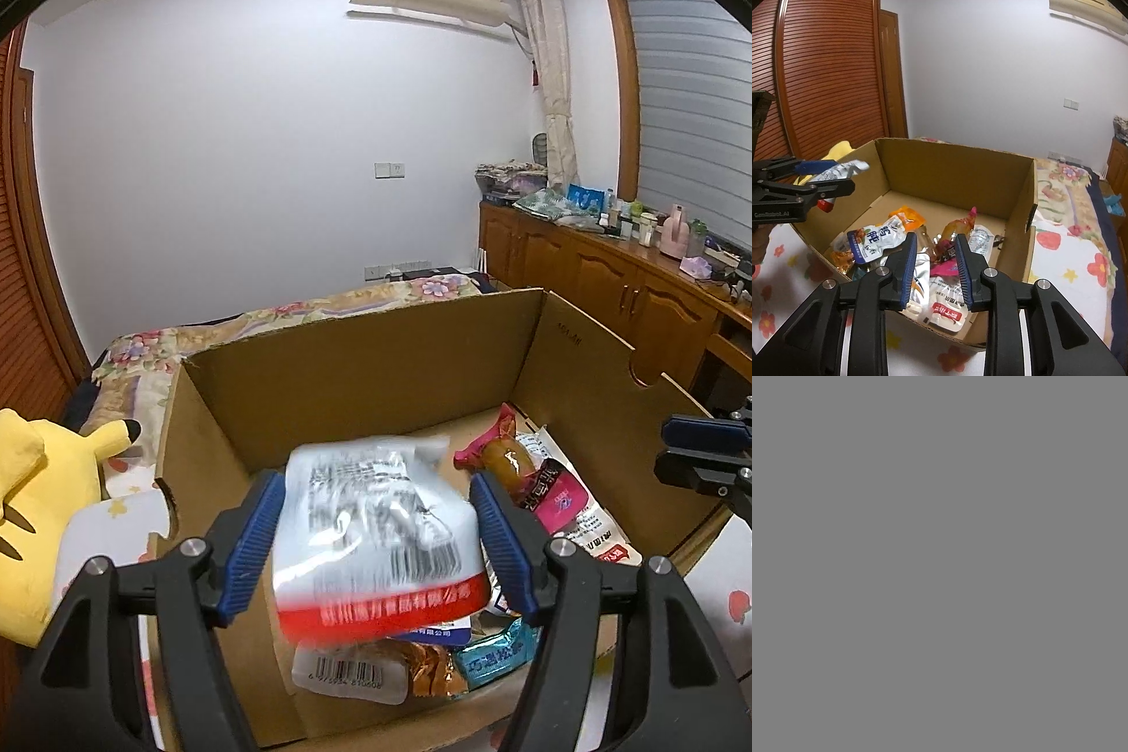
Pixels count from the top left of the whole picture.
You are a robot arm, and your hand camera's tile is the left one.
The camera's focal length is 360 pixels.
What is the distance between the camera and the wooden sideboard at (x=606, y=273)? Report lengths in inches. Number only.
48.1
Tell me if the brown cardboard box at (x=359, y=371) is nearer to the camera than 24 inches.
Yes.
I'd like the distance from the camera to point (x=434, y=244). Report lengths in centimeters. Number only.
206.1
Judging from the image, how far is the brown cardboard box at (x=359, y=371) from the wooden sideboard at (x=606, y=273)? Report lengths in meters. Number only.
1.430
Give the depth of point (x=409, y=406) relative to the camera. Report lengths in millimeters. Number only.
305
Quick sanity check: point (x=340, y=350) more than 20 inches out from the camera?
No.
